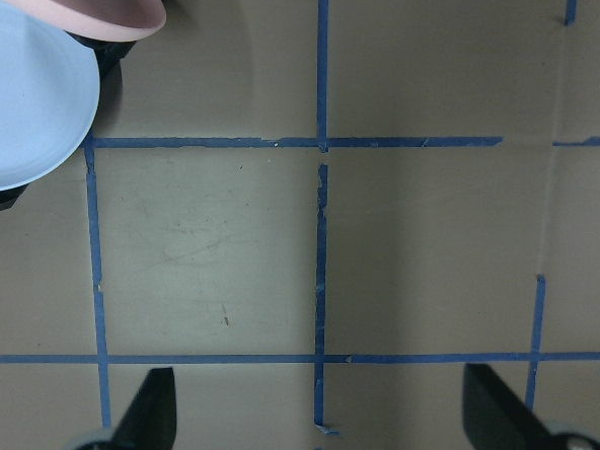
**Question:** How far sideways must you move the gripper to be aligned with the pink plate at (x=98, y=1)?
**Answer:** I'd say 6.1 inches left.

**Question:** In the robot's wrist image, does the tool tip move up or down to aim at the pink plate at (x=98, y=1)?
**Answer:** That's a move up.

